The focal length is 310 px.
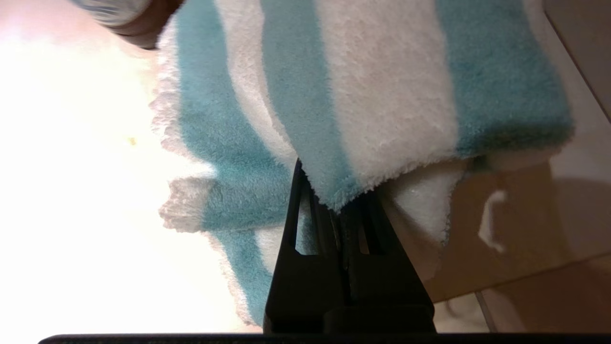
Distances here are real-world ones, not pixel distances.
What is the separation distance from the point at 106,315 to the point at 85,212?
95mm

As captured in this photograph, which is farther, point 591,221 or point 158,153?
point 158,153

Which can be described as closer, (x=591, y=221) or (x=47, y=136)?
(x=591, y=221)

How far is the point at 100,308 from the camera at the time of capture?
0.876 feet

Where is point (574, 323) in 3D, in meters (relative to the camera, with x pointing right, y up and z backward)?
(0.158, -0.087, -0.178)

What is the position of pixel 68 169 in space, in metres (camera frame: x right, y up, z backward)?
(-0.232, 0.005, -0.300)

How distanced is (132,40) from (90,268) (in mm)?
210

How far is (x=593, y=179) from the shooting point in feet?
0.613

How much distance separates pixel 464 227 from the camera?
0.193m

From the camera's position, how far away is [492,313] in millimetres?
190

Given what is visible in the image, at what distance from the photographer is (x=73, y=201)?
293mm

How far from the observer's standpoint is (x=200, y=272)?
0.811ft

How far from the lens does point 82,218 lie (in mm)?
287

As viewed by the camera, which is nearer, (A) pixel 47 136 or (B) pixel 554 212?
(B) pixel 554 212

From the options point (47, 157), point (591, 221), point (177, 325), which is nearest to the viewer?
point (591, 221)

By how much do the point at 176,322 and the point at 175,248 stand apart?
5.9 centimetres

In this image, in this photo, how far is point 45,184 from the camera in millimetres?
306

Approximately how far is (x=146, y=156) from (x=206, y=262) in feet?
0.367

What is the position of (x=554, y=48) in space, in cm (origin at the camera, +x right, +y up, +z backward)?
(16.3, 8.2, -19.7)

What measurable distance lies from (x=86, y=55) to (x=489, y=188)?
0.387 m

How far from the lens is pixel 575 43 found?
188mm

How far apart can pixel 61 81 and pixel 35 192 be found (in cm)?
11.7

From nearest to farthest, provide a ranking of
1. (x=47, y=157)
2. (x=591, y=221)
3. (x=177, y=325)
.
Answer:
(x=591, y=221)
(x=177, y=325)
(x=47, y=157)
